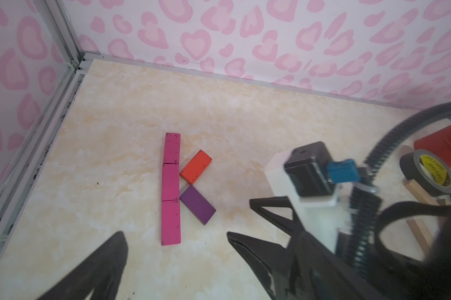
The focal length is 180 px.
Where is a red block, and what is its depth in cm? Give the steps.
Position in the image: (196, 166)
Endpoints: (184, 180), (207, 154)
Apparent span = sqrt((207 - 184)^2 + (180 - 154)^2) = 35 px
Actual span ≈ 6.2 cm
Distance from the camera = focal length * actual span / apparent span = 180 * 6.2 / 35 = 31.9 cm
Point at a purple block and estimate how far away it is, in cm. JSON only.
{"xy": [197, 205], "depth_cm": 30.0}
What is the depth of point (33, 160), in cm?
29.3
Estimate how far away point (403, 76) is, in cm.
51.6
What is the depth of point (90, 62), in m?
0.434
